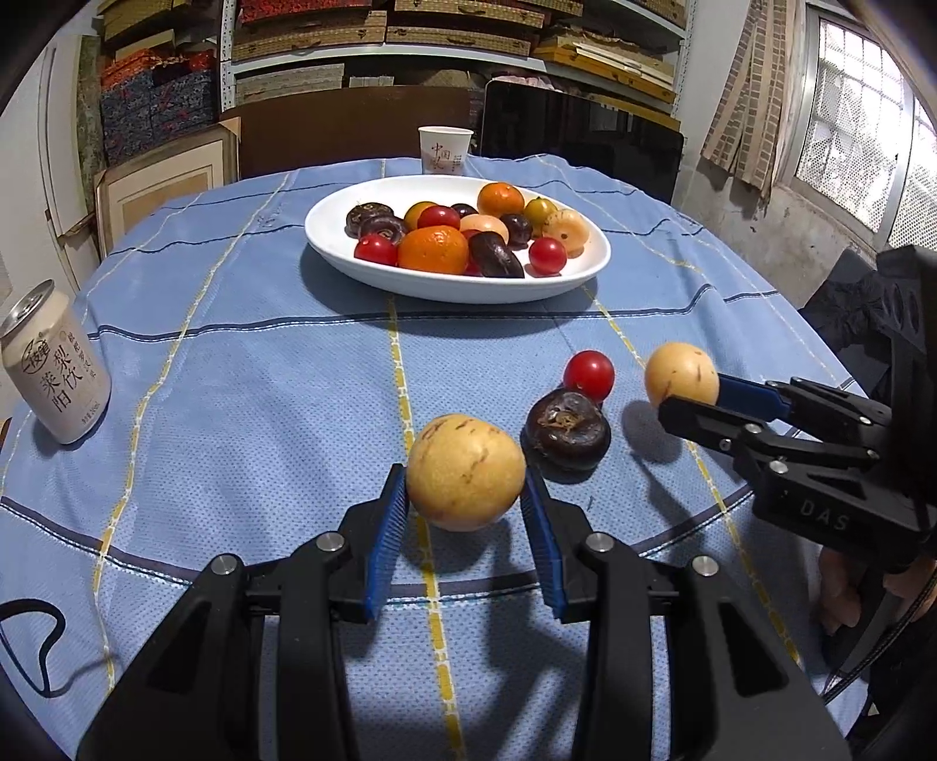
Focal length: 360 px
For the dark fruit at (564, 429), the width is 4.0cm.
